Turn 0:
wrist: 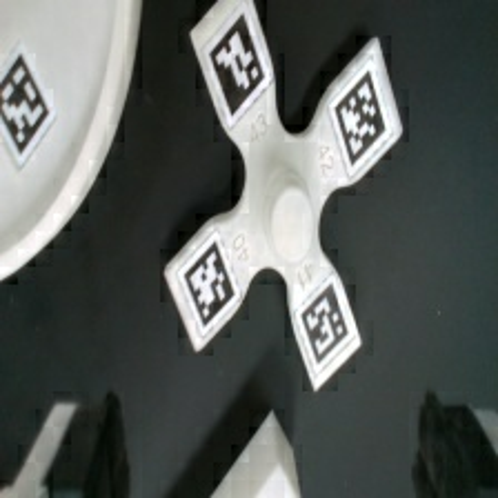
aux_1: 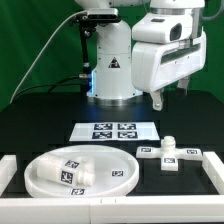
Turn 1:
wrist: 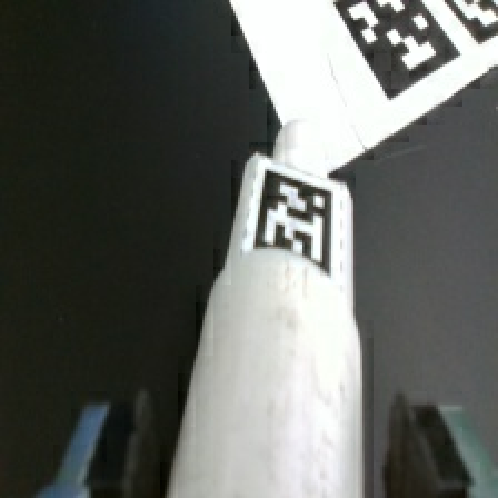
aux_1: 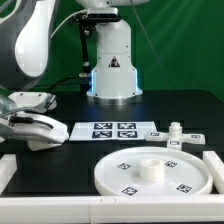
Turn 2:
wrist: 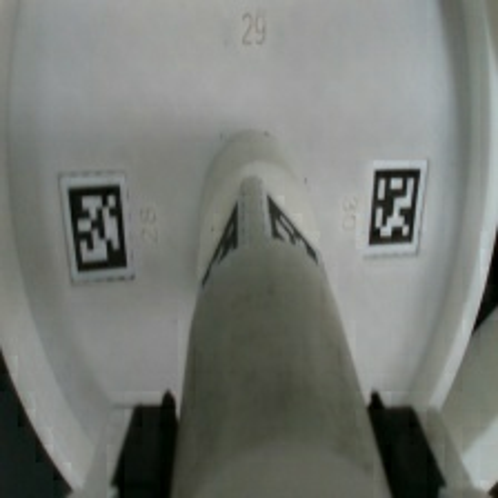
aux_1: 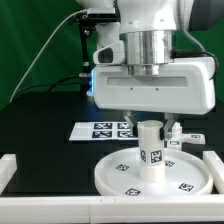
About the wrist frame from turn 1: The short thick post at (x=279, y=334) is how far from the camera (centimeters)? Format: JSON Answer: {"estimate_cm": 7.3}
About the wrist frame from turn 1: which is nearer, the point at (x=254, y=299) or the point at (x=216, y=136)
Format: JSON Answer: {"estimate": "point at (x=254, y=299)"}
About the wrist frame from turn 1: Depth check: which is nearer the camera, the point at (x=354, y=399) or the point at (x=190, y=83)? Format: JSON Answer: {"estimate": "point at (x=354, y=399)"}
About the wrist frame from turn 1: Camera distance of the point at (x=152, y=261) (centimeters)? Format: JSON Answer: {"estimate_cm": 12.9}
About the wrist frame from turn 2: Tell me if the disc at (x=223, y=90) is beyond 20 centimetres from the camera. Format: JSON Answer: {"estimate": false}
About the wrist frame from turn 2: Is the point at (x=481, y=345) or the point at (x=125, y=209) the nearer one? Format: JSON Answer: {"estimate": "point at (x=125, y=209)"}
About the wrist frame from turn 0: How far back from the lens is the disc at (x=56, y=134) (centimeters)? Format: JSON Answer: {"estimate_cm": 17.9}
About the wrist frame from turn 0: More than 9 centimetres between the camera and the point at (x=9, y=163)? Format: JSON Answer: {"estimate": true}
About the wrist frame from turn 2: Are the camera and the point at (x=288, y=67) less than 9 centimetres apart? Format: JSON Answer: {"estimate": false}
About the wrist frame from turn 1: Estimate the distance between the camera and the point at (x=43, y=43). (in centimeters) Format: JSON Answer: {"estimate_cm": 16.8}
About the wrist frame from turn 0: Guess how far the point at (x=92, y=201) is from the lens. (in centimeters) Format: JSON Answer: {"estimate_cm": 18.9}
